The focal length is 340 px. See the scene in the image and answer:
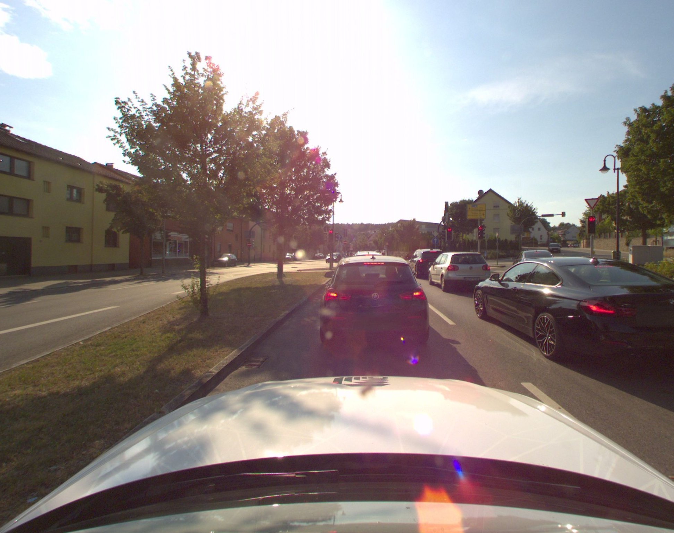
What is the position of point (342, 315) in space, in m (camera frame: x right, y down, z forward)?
(0.10, 0.70, 4.99)

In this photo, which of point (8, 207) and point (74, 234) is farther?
point (74, 234)

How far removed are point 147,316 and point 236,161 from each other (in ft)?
13.9

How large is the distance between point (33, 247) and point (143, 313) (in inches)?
705

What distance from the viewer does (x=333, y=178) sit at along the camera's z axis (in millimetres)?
16607

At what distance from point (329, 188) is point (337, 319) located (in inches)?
482

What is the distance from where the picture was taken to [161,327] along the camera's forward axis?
654cm

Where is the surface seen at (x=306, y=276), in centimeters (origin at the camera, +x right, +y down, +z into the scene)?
(-169, 58, 1991)

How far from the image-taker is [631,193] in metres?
14.8

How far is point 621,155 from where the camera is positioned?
46.3ft

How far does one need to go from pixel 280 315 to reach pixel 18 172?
2252cm

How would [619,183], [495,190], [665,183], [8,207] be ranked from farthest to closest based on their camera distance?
[495,190] > [8,207] > [619,183] > [665,183]

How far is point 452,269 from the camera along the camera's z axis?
1190 centimetres

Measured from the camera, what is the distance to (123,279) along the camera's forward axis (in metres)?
21.2

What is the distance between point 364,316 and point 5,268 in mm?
25603

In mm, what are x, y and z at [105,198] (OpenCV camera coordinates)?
(-14340, -4223, 21789)

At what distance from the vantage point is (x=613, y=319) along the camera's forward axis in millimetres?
3697

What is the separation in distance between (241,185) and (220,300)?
4.50 metres

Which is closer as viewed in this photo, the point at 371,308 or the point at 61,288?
the point at 371,308

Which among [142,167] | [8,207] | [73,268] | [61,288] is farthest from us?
[73,268]

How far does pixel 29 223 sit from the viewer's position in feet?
67.6

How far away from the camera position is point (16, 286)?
16.6 m

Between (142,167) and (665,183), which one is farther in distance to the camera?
(665,183)
